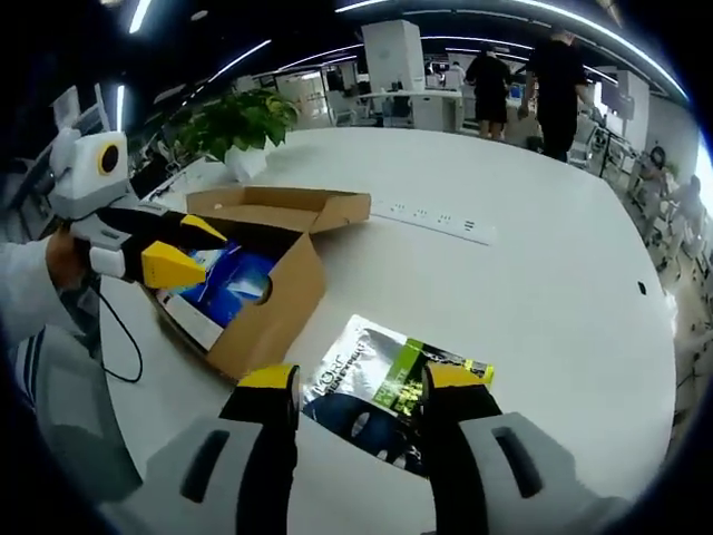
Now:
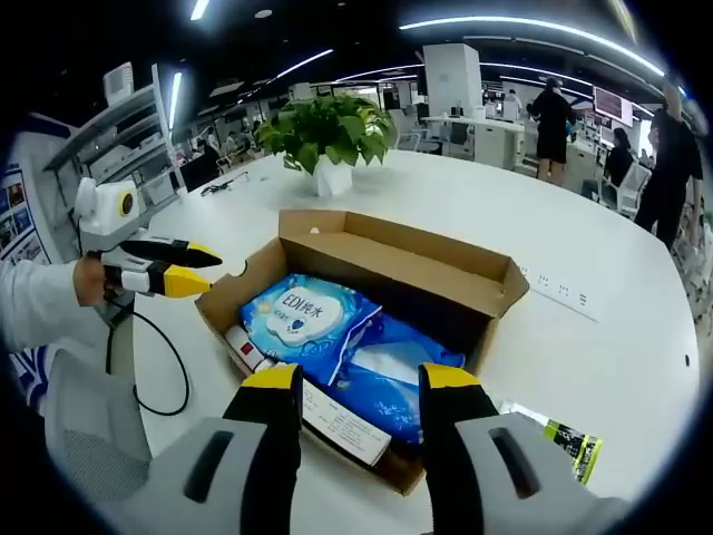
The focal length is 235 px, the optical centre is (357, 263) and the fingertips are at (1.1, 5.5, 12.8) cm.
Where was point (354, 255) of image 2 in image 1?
[234, 215]
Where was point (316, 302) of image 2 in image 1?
[206, 254]
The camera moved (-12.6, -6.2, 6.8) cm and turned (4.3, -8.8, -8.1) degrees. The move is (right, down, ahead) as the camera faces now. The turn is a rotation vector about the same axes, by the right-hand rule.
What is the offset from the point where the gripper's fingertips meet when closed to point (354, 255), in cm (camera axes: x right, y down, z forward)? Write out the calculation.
Match in image 1: (234, 215)
Lens distortion: too large to triangulate
Depth ≈ 28.4 cm
Right of the camera = (x - centre x) × depth / focal length = (354 - 357) × 28.4 / 235 = -0.4 cm
Down from the camera = (y - centre y) × depth / focal length = (255 - 263) × 28.4 / 235 = -1.0 cm
From the fingertips = (right, down, depth) - fingertips = (-0.4, -1.0, 28.4) - (1.1, 5.5, 12.8) = (-1.5, -6.5, 15.6) cm
Between the fingers? no
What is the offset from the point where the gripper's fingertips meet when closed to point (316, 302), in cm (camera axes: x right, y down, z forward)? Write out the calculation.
Match in image 1: (206, 254)
Lens distortion: too large to triangulate
Depth ≈ 26.2 cm
Right of the camera = (x - centre x) × depth / focal length = (316 - 357) × 26.2 / 235 = -4.6 cm
Down from the camera = (y - centre y) × depth / focal length = (302 - 263) × 26.2 / 235 = 4.3 cm
From the fingertips = (right, down, depth) - fingertips = (-4.6, 4.3, 26.2) - (1.1, 5.5, 12.8) = (-5.7, -1.2, 13.4) cm
Between the fingers? no
